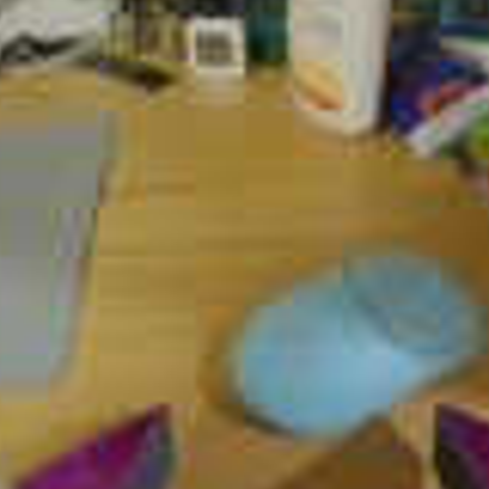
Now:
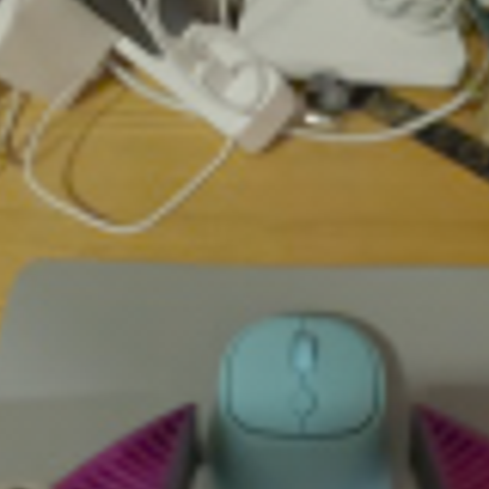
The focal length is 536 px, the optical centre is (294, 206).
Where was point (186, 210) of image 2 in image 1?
out of view
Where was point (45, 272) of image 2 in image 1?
out of view
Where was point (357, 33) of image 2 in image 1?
[56, 12]
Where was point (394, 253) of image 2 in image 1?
[27, 116]
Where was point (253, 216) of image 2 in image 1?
out of view
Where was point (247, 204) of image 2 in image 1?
out of view
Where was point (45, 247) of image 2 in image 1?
out of view
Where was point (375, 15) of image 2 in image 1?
out of view
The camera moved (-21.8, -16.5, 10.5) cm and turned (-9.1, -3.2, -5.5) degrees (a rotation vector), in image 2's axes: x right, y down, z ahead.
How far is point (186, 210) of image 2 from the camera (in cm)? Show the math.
Same point in image 1: out of view, so can't triangulate
Estimated depth: about 26.5 cm
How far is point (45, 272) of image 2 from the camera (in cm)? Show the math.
Same point in image 1: out of view, so can't triangulate
Estimated depth: about 24.2 cm
